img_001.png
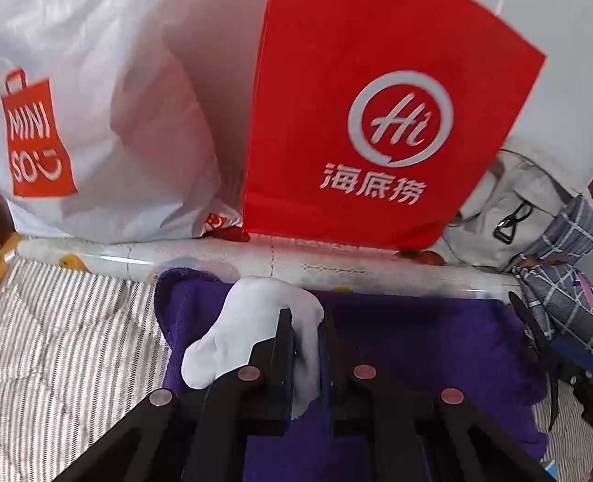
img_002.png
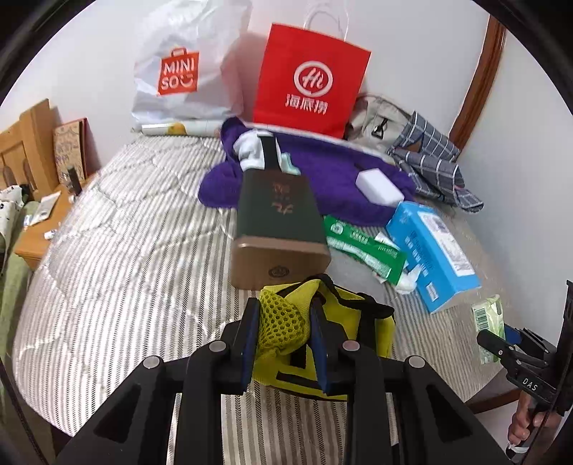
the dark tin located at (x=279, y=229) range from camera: 178 millimetres
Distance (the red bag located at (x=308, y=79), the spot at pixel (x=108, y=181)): 440 millimetres
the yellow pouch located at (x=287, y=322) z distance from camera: 102 millimetres
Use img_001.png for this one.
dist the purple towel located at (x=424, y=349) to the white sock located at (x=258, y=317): 207 millimetres
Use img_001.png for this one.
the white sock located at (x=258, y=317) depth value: 110 millimetres
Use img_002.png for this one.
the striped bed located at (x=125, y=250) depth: 199 millimetres
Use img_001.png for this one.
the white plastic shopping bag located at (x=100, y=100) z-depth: 119 millimetres
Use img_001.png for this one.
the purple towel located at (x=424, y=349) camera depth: 243 millimetres
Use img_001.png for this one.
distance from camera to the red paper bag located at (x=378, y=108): 187 millimetres
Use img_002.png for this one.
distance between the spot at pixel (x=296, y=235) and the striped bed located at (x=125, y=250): 187 millimetres
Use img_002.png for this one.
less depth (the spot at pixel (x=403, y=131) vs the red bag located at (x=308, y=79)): the red bag located at (x=308, y=79)
